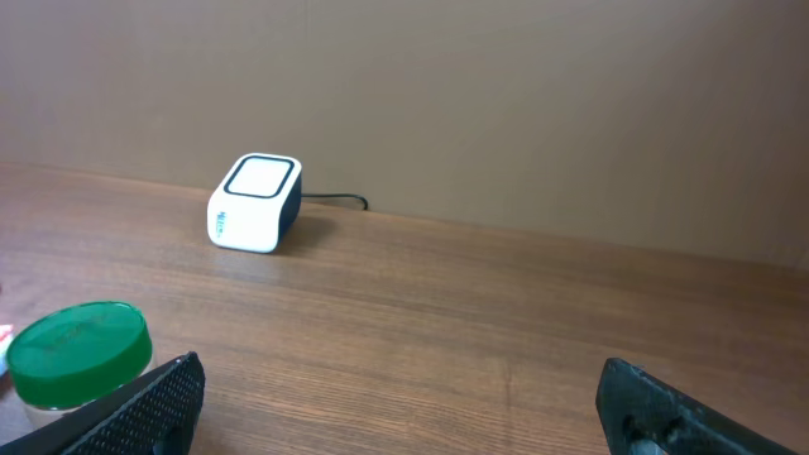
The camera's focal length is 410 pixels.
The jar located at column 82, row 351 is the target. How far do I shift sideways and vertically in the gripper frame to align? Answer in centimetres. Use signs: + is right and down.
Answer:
(-17.6, 8.5)
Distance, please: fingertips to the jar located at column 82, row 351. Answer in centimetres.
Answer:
22.0
